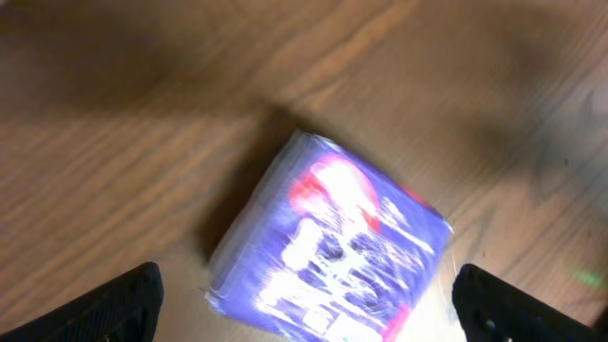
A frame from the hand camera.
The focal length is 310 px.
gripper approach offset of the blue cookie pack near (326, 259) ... 7.2 centimetres
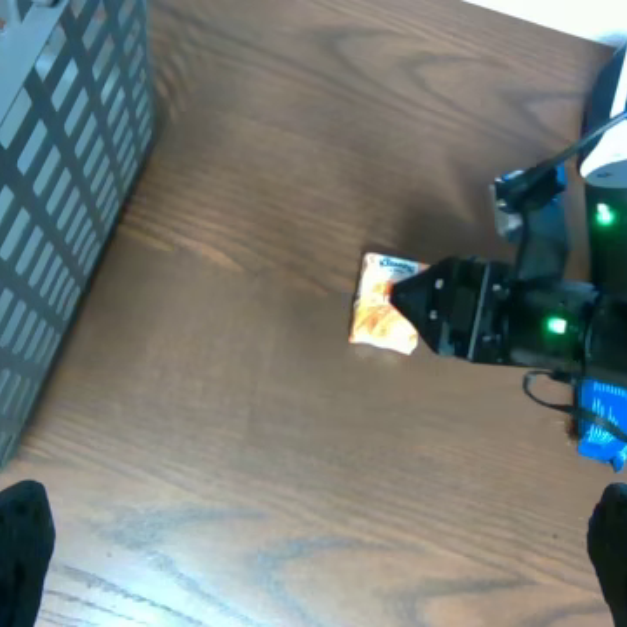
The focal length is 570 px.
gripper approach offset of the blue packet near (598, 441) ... 28.9 centimetres
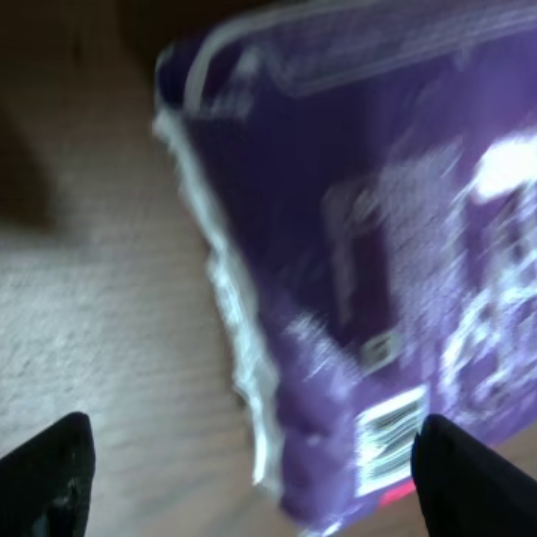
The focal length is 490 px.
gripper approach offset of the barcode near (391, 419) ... 1.7 centimetres
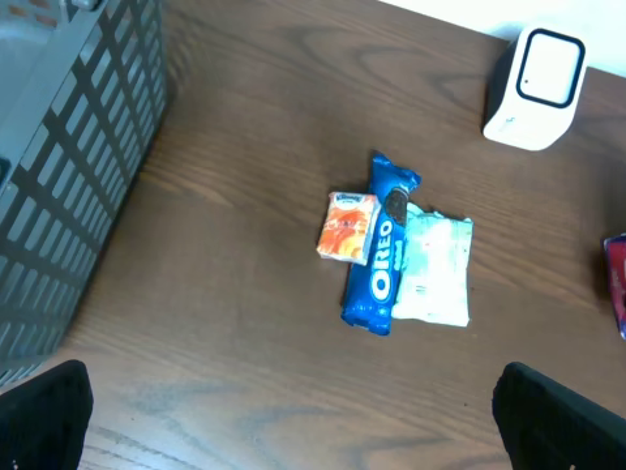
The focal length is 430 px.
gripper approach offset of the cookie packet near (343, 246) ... 32.1 centimetres
